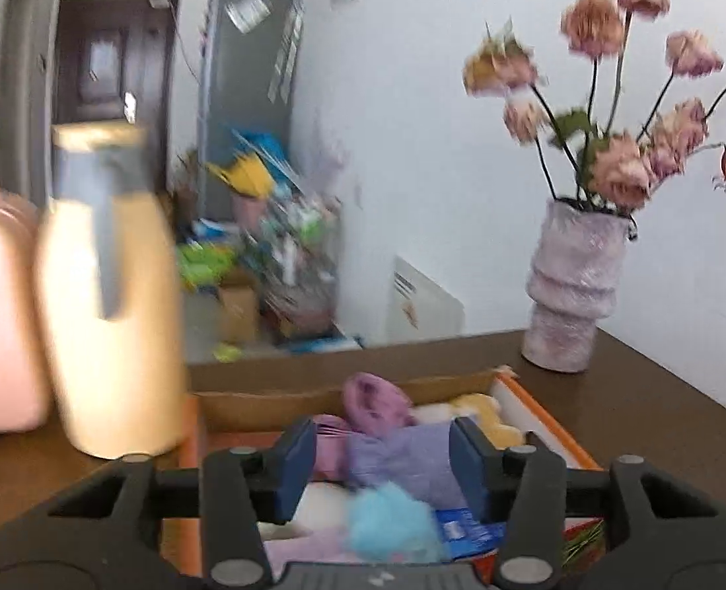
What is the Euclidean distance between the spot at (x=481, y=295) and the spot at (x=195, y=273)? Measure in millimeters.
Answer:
My estimate is 1872 millimeters.
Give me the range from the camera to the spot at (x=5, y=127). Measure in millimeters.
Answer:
Looks like 2791 millimeters.
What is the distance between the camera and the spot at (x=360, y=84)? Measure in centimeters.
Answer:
Maybe 190.6 centimeters.
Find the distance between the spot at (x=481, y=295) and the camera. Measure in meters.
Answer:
Close to 1.255 meters.
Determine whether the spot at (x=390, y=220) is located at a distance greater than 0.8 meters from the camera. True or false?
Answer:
true
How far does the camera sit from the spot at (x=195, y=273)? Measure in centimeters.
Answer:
The depth is 264.9 centimeters.
